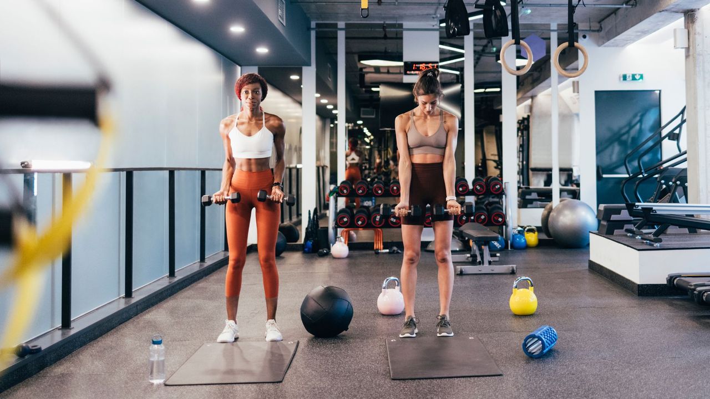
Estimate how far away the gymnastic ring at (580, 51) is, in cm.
405.9
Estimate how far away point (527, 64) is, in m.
4.027
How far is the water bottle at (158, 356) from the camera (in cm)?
241.2
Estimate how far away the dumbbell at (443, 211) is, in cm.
284.0
